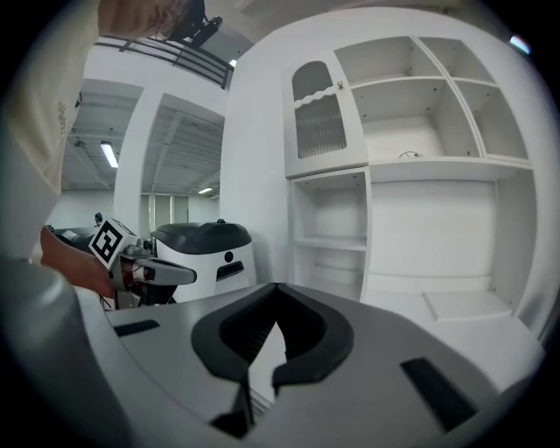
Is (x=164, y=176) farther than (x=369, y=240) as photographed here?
Yes

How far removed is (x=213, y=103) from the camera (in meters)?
1.22

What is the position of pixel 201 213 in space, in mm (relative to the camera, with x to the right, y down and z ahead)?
(-3713, -250, 5939)

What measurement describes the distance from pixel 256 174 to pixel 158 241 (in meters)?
0.79

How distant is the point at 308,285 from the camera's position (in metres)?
0.60

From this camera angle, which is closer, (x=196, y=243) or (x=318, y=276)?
(x=196, y=243)

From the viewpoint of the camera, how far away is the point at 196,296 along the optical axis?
0.47 metres

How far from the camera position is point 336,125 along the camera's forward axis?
379 mm

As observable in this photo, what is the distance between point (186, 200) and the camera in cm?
571.6

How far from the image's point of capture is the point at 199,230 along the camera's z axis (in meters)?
0.55

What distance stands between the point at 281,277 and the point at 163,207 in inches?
258.77

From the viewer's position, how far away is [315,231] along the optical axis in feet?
2.26

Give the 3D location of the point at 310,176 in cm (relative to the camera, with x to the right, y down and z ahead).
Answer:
(11.7, -15.7, 46.6)

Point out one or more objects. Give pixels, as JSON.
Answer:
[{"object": "hutch", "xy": [411, 174]}]

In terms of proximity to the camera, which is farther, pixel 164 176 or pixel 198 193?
pixel 198 193

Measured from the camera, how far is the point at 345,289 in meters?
0.53

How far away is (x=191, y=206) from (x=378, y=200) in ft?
23.22

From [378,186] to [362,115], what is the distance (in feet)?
1.15
